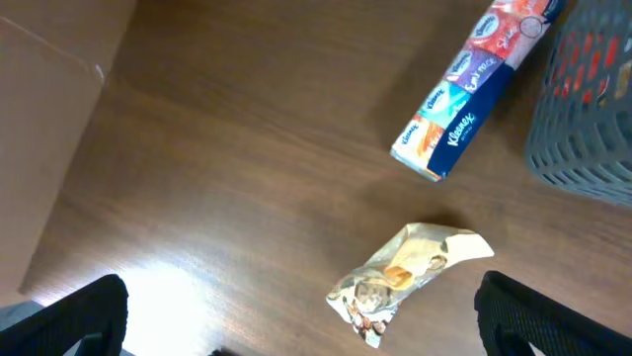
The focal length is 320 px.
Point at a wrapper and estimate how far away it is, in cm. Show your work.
Location: (429, 246)
Endpoints: (347, 321), (463, 229)
Size in pixels = sqrt((463 - 347)^2 + (321 - 229)^2) = 148 px
True size ≈ 17.2 cm
Distance = focal length * true size / size in pixels = 320 * 17.2 / 148 = 37.2 cm
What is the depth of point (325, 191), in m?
0.458
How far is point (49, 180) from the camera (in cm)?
51.7
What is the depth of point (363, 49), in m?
0.475
